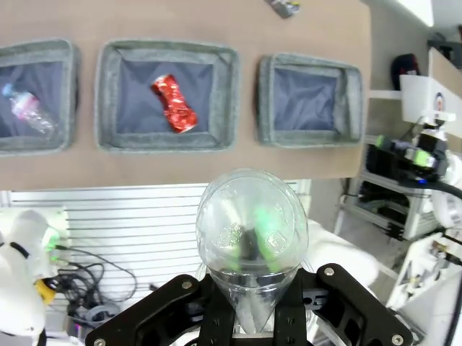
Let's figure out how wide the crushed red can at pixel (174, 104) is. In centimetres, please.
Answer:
4.6 centimetres
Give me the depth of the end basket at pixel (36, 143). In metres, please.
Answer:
0.456 metres
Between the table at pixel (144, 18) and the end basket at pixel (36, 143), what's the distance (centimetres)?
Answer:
36.4 centimetres
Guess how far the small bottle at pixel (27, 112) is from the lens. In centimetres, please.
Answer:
39.9 centimetres
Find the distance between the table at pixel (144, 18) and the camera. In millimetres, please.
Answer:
477 millimetres
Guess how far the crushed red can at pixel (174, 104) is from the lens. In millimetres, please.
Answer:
513 millimetres
